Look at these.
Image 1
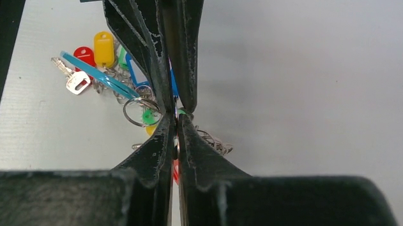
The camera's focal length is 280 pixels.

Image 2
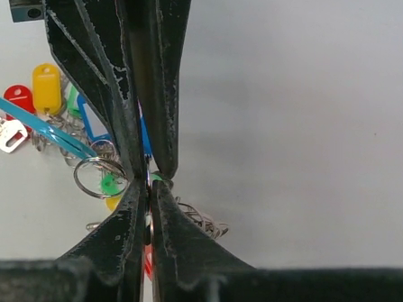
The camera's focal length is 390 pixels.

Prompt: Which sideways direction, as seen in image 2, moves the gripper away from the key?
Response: right

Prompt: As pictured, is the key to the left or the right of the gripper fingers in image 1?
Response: left

